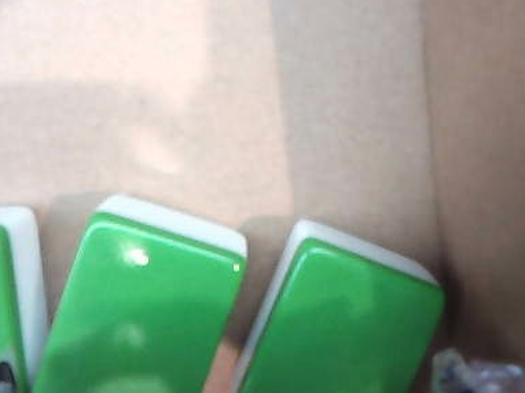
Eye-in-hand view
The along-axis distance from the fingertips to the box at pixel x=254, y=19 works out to 2.7 in.
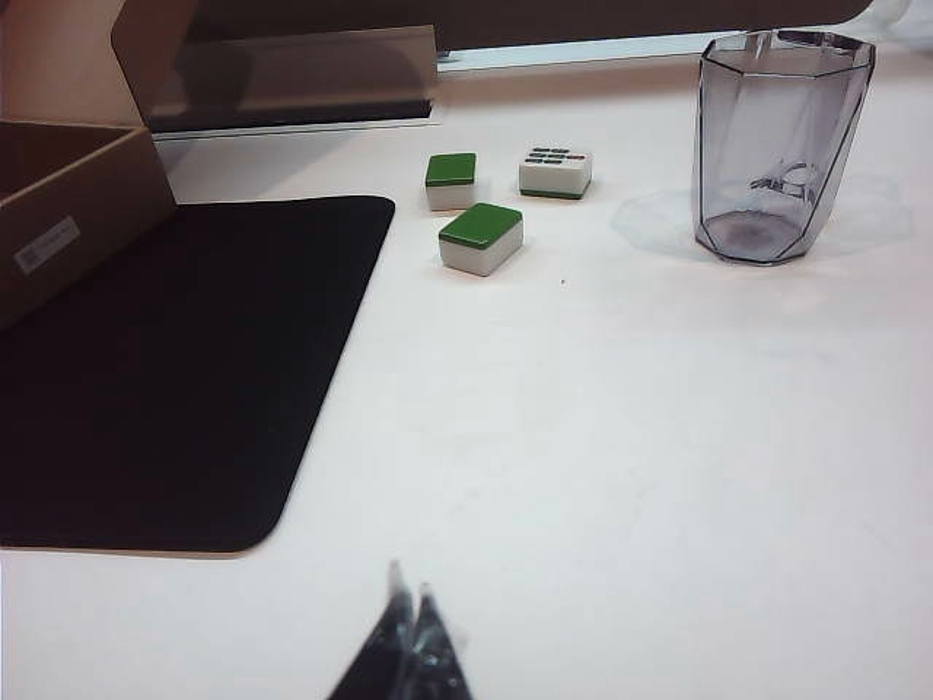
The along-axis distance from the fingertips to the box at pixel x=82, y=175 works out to 12.7 in.
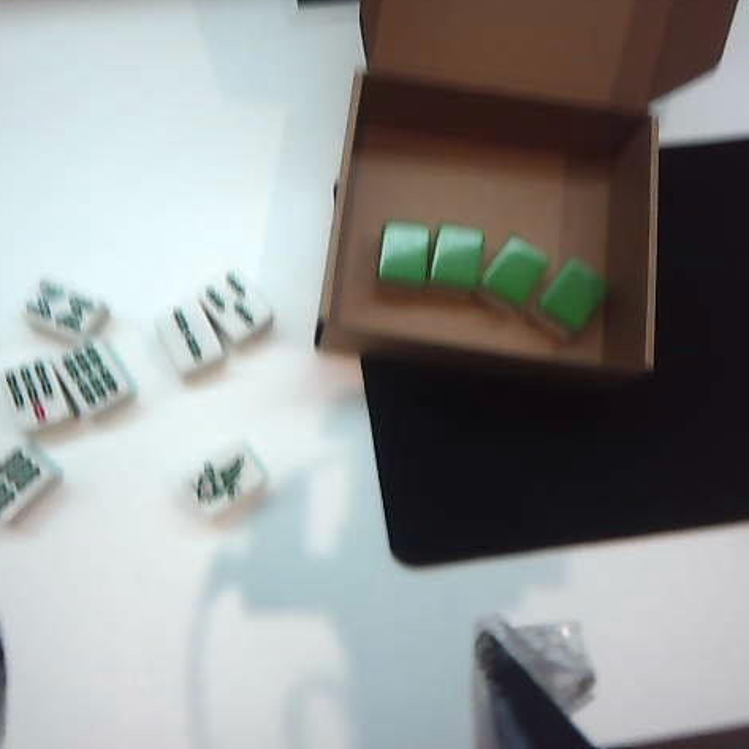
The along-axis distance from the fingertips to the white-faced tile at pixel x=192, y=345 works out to 13.7 in.
